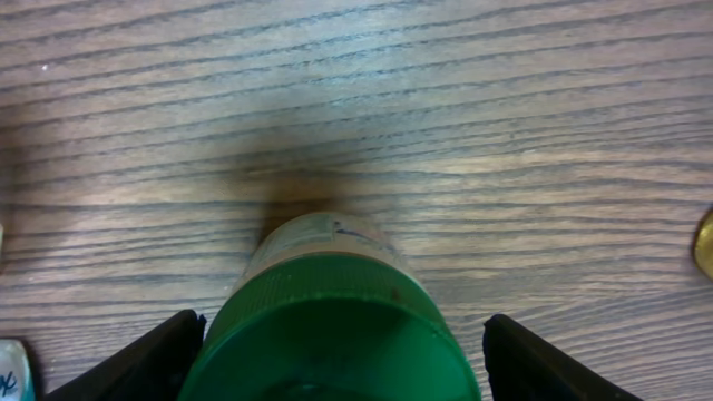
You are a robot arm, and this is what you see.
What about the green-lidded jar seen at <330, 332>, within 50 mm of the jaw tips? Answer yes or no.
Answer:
Yes.
